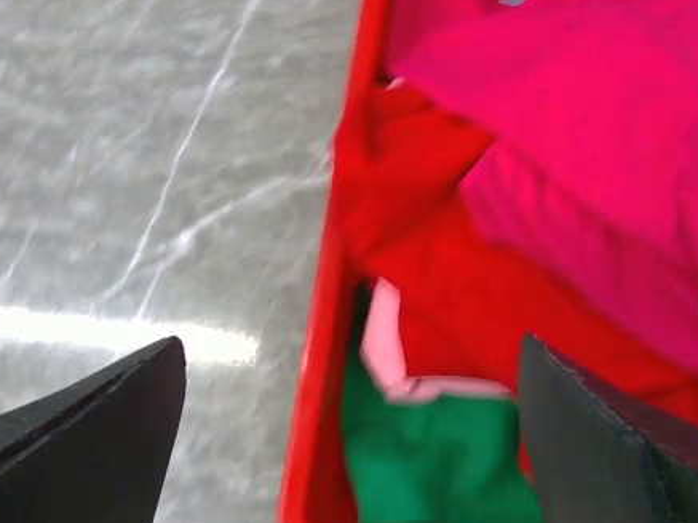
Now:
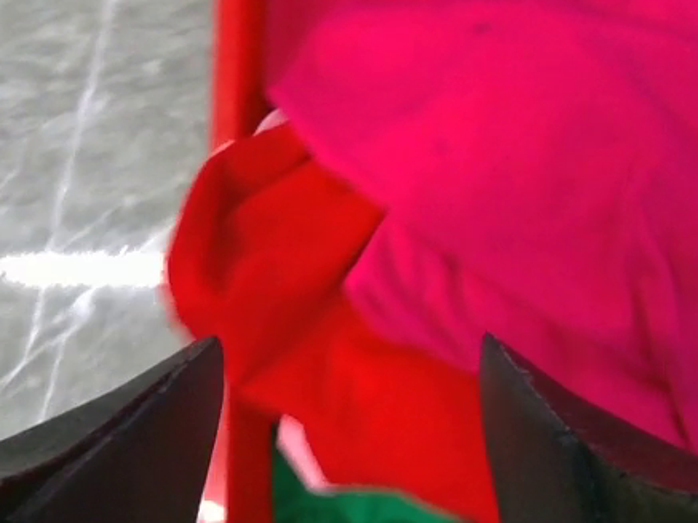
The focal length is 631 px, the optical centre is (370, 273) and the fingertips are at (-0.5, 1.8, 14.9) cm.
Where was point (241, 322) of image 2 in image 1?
[383, 196]
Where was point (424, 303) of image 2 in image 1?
[517, 206]
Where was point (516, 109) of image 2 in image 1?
[598, 75]
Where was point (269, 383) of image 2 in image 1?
[388, 259]
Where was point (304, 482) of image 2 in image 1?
[379, 388]
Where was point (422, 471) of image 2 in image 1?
[499, 348]
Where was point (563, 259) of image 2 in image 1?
[625, 180]
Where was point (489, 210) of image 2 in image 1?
[573, 141]
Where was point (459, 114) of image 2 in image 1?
[555, 75]
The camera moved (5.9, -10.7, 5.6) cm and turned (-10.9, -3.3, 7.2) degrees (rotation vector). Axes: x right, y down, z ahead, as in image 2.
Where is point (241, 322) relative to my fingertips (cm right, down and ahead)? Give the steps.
Same point in image 1: (383, 196)
Lens distortion: small
With the camera's turn undone = (383, 196) rotated by (10.9, 3.3, -7.2) degrees = (403, 66)
Parallax in y = 66 - 322 = -256 px
Pixels from centre = 66 - 273 = -207 px
Depth = (focal length * move down - pixels from centre * move ahead) / parallax = (631 * (-10.7) - (-207) * 5.6) / (-256) = (-6751.7 - (-1159.2)) / (-256) = -5592.5 / (-256) = 21.8 cm
Right of the camera = (x - centre x) * depth / focal length = (241 - 370) * 21.8 / 631 = -4.5 cm
Down from the camera = (y - centre y) * depth / focal length = (322 - 273) * 21.8 / 631 = 1.7 cm
Offset = (right, down, depth) - fingertips = (-4.5, 1.7, 21.8) - (-0.5, 1.8, 14.9) = (-4.0, -0.1, 6.9) cm
Between the fingers? no
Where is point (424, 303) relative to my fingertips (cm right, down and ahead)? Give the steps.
Same point in image 1: (517, 206)
Lens distortion: small
With the camera's turn undone = (517, 206) rotated by (10.9, 3.3, -7.2) degrees = (545, 57)
Parallax in y = 57 - 303 = -246 px
Pixels from centre = 57 - 273 = -216 px
Depth = (focal length * move down - pixels from centre * move ahead) / parallax = (631 * (-10.7) - (-216) * 5.6) / (-246) = (-6751.7 - (-1209.6)) / (-246) = -5542.1 / (-246) = 22.5 cm
Right of the camera = (x - centre x) * depth / focal length = (424 - 370) * 22.5 / 631 = 1.9 cm
Down from the camera = (y - centre y) * depth / focal length = (303 - 273) * 22.5 / 631 = 1.1 cm
Offset = (right, down, depth) - fingertips = (1.9, 1.1, 22.5) - (-0.5, 1.8, 14.9) = (2.4, -0.7, 7.6) cm
Between the fingers? no
